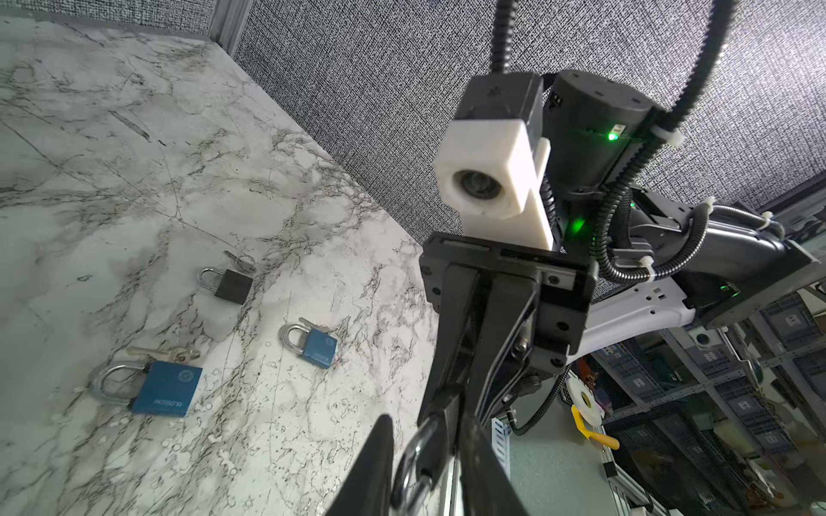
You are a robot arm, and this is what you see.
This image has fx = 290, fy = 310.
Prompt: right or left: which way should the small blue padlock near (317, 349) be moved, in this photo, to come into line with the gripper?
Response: right

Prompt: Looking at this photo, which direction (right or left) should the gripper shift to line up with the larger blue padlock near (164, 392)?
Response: left

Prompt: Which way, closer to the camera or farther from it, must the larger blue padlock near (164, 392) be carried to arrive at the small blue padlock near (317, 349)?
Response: farther

